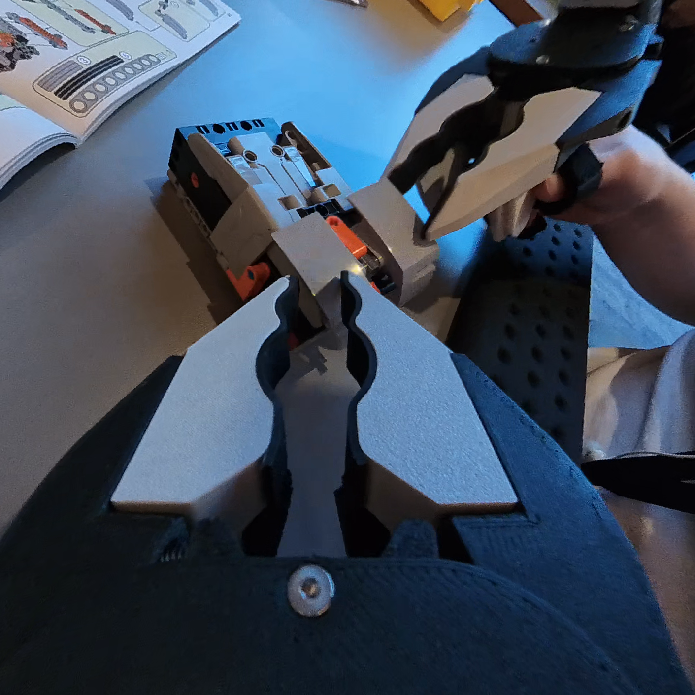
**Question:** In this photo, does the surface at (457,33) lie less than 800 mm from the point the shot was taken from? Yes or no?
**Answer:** Yes.

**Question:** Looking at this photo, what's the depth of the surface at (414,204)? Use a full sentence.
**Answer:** In camera coordinates, the surface at (414,204) has a depth of 296 mm.

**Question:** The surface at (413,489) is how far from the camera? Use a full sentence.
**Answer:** The depth of the surface at (413,489) is 69 mm.

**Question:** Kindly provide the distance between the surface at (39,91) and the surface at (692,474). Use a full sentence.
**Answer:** The surface at (39,91) and the surface at (692,474) are 370 mm apart.

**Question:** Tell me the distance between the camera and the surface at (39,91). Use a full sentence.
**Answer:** Looking through the camera, the surface at (39,91) is about 163 mm away.

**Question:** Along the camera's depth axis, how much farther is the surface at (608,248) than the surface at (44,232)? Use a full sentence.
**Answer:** In this image, the surface at (608,248) is behind the surface at (44,232) by roughly 164 mm.

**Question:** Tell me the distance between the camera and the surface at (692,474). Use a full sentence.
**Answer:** Measured from the camera, the surface at (692,474) is 223 mm away.

